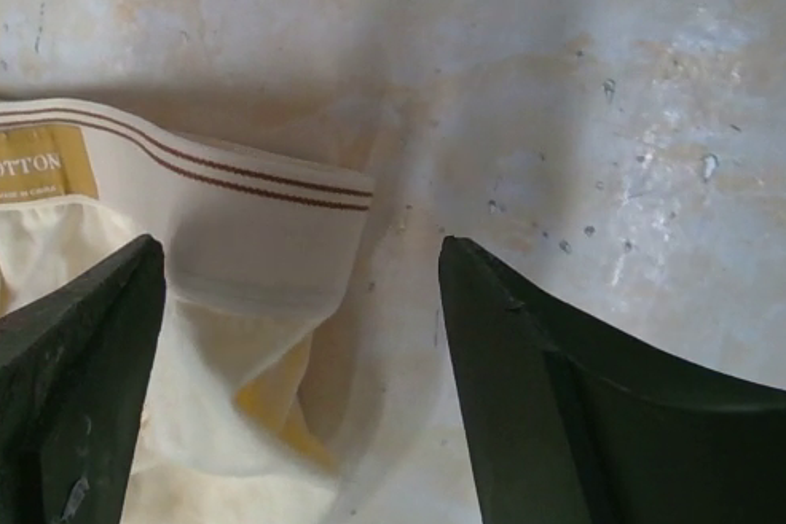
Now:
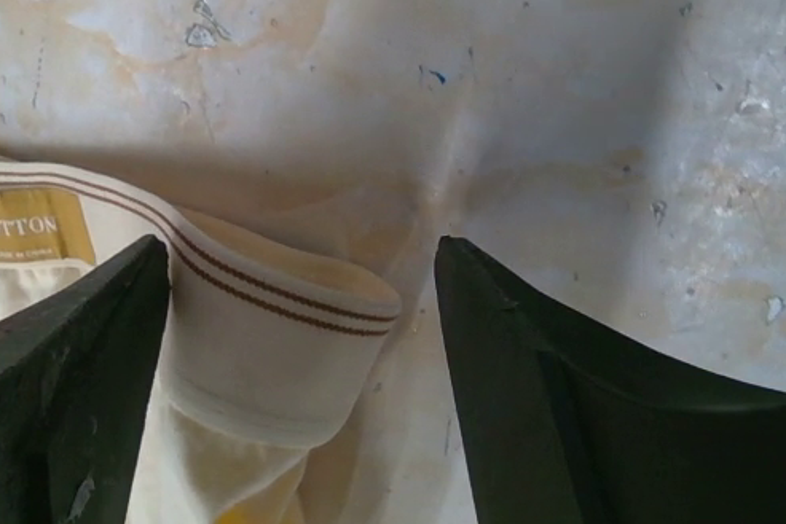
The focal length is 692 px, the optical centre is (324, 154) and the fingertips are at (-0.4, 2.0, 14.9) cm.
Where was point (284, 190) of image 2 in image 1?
[278, 106]
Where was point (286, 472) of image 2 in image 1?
[294, 345]
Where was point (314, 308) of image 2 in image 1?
[303, 188]
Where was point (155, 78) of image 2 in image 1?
[155, 12]
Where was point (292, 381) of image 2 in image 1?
[290, 257]
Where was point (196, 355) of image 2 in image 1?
[200, 251]
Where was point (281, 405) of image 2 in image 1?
[282, 280]
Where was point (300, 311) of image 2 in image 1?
[291, 192]
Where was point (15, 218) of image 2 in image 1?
[19, 158]
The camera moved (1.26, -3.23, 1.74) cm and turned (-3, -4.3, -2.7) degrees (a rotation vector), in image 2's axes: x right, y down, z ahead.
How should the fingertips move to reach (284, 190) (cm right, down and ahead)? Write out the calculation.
In image 1: (278, 106)
Lens distortion: small
With the camera's turn undone = (278, 106) rotated by (3, 4.3, 2.7) degrees = (333, 69)
Parallax in y = 69 - 190 = -121 px
Pixels from centre = 69 - 154 = -85 px
Depth = (focal length * move down - pixels from centre * move ahead) / parallax = (692 * (-3.23) - (-85) * 1.74) / (-121) = (-2235.16 - (-147.9)) / (-121) = -2087.26 / (-121) = 17.3 cm
Right of the camera = (x - centre x) * depth / focal length = (284 - 324) * 17.3 / 692 = -1.0 cm
Down from the camera = (y - centre y) * depth / focal length = (190 - 154) * 17.3 / 692 = 0.9 cm
Offset = (right, down, depth) - fingertips = (-1.0, 0.9, 17.3) - (-0.4, 2.0, 14.9) = (-0.6, -1.1, 2.4) cm
Between the fingers? no
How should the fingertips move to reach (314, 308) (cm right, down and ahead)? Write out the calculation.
In image 1: (303, 188)
Lens distortion: small
With the camera's turn undone = (303, 188) rotated by (3, 4.3, 2.7) degrees = (354, 152)
Parallax in y = 152 - 308 = -156 px
Pixels from centre = 152 - 154 = -2 px
Depth = (focal length * move down - pixels from centre * move ahead) / parallax = (692 * (-3.23) - (-2) * 1.74) / (-156) = (-2235.16 - (-3.48)) / (-156) = -2231.68 / (-156) = 14.3 cm
Right of the camera = (x - centre x) * depth / focal length = (314 - 324) * 14.3 / 692 = -0.2 cm
Down from the camera = (y - centre y) * depth / focal length = (308 - 154) * 14.3 / 692 = 3.2 cm
Offset = (right, down, depth) - fingertips = (-0.2, 3.2, 14.3) - (-0.4, 2.0, 14.9) = (0.2, 1.2, -0.6) cm
Between the fingers? yes
